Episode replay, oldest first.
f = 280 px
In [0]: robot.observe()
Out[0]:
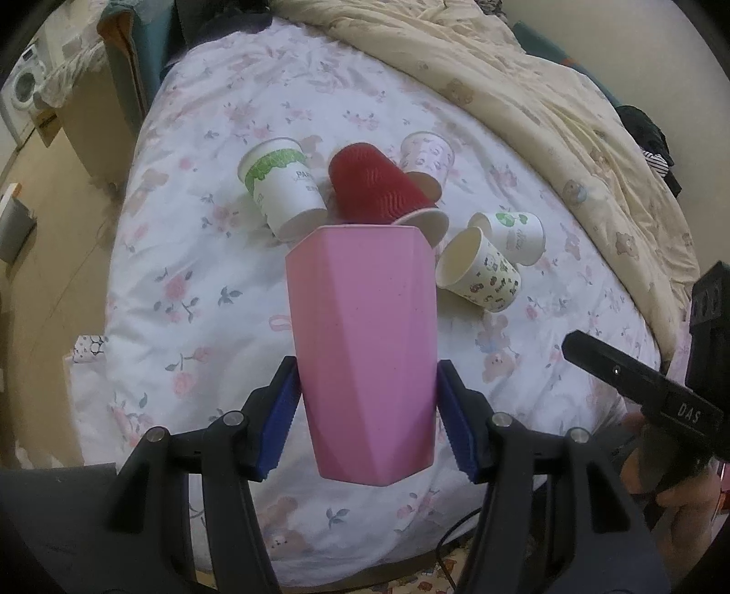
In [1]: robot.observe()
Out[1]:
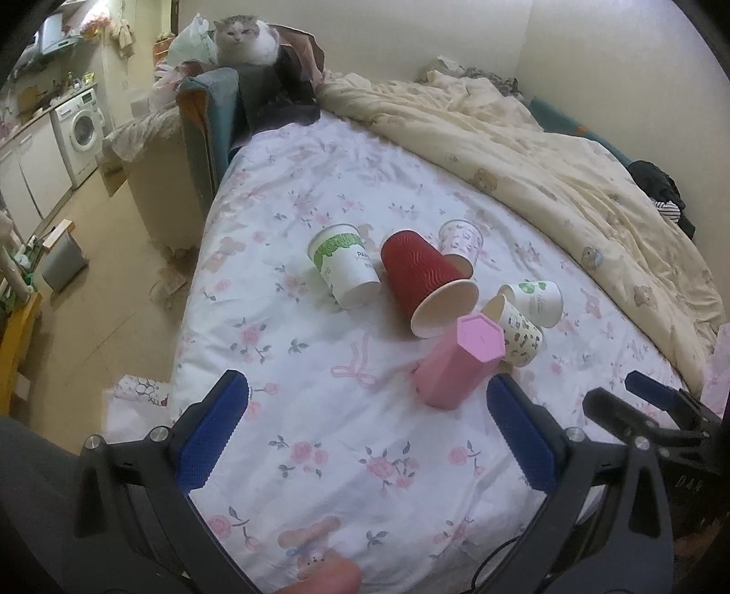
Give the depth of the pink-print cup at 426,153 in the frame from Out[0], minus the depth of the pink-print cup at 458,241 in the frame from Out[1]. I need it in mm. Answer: -78
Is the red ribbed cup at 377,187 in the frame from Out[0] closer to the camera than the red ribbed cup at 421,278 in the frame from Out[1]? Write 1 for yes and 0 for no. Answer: 1
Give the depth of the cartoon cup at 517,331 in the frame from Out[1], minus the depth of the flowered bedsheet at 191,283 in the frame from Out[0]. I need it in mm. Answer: 62
